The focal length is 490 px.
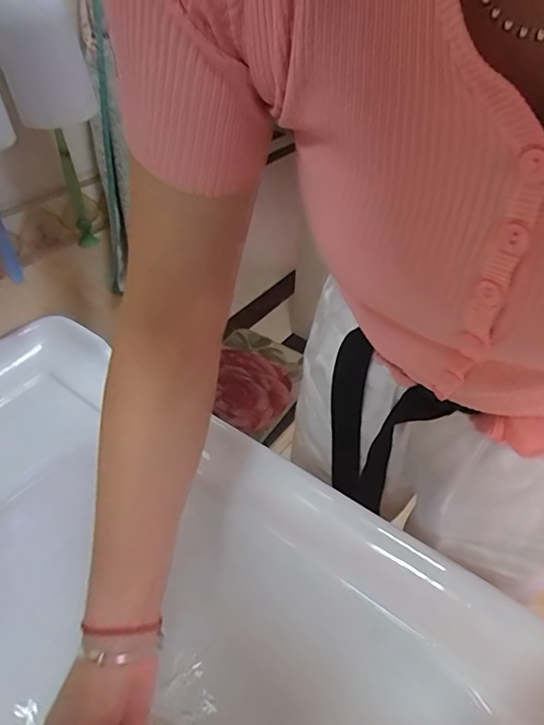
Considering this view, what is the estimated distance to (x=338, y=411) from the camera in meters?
0.48

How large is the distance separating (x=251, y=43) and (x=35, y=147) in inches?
15.08

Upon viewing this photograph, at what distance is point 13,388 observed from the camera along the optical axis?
55.6 cm

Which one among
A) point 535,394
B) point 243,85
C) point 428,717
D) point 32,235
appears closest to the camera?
point 243,85

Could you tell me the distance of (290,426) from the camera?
4.805 ft

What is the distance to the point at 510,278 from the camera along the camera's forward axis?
211 millimetres

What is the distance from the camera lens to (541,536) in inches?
18.03

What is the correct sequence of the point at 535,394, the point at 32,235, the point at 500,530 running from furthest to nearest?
the point at 32,235 → the point at 500,530 → the point at 535,394

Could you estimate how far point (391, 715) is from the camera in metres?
0.41

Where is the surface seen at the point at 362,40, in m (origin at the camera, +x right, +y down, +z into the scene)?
(0.034, -0.123, 0.186)

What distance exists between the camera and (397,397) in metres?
0.43

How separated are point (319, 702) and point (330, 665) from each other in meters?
0.03

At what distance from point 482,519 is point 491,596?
65mm

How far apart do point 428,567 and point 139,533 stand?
274mm

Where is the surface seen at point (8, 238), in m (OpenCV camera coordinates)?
(-0.282, -0.133, 0.523)

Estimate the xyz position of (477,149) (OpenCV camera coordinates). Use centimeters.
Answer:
(7.9, -8.2, 18.8)

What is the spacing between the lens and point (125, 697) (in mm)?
328

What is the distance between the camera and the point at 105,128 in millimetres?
545

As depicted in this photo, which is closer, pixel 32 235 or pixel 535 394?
pixel 535 394

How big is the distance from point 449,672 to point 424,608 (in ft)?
0.17

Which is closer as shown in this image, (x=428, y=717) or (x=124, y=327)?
(x=124, y=327)

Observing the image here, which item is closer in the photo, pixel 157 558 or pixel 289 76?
pixel 289 76

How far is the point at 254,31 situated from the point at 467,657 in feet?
1.55
